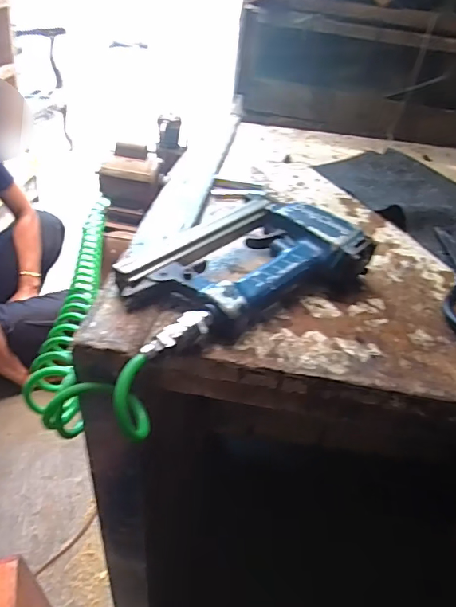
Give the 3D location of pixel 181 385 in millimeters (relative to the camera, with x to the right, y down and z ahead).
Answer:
(-39, 69, 393)

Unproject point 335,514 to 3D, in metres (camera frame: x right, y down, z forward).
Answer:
(0.242, 0.478, 1.052)

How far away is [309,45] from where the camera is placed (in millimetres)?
832

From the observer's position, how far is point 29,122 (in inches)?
80.33

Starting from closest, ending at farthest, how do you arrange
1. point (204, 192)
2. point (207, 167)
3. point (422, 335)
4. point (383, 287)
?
point (422, 335) < point (383, 287) < point (204, 192) < point (207, 167)

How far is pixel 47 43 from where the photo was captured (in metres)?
2.14

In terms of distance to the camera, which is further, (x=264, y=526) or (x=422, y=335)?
(x=264, y=526)

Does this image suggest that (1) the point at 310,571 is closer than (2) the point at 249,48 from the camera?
No

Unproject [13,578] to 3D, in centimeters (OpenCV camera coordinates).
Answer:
(-28.5, 36.5, 61.7)

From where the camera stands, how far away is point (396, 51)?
0.81 meters

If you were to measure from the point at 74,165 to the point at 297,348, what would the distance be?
7.509ft

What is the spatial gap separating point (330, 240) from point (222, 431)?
29.01 inches

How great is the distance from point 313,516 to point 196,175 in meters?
0.82

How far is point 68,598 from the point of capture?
0.83 metres

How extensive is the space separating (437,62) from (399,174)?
330 millimetres

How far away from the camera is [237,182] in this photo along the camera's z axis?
589mm

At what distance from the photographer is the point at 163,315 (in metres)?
0.37

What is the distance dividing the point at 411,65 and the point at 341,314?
0.63 metres

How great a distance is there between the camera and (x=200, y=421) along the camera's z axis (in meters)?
1.03

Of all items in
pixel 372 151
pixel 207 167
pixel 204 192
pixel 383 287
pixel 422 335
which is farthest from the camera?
pixel 372 151

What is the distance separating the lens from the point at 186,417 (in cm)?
101.7

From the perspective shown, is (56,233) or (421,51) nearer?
(421,51)
